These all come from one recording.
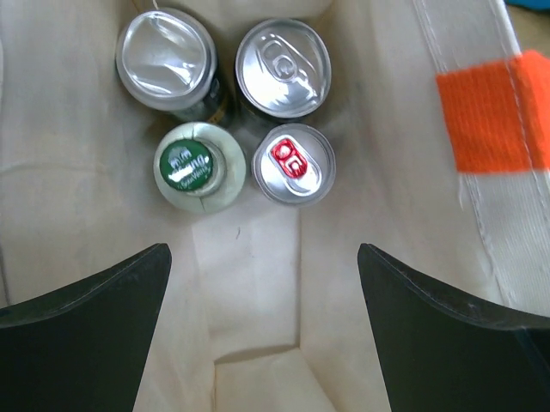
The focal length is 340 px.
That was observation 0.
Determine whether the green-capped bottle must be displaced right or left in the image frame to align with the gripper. right
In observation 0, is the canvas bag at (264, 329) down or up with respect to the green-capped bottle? down
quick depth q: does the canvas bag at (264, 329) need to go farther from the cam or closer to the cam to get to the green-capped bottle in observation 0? closer
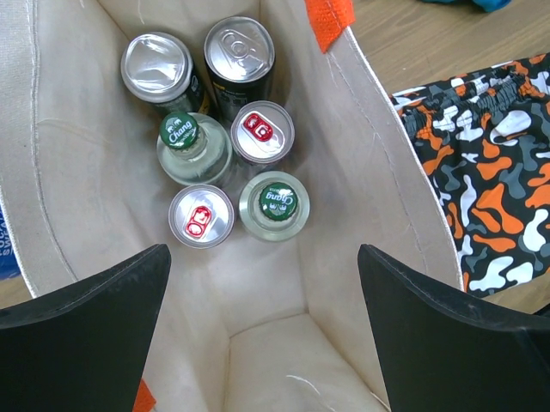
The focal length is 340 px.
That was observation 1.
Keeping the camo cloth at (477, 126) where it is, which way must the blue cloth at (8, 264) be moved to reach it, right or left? right
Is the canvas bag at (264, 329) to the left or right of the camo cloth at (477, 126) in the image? left
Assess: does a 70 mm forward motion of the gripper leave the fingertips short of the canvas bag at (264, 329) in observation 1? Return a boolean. False
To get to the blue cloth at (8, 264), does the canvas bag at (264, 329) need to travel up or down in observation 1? up
